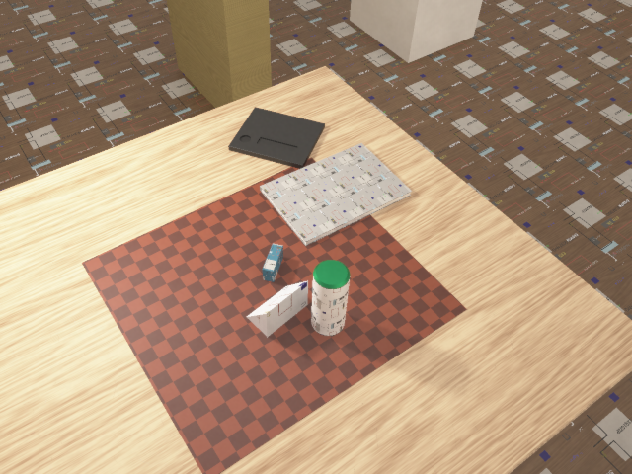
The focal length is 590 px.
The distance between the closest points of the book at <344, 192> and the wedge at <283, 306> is 9.4 cm.
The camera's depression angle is 50°.
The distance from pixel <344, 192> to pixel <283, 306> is 30.6 cm.
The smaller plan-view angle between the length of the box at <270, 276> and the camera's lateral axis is 75°.
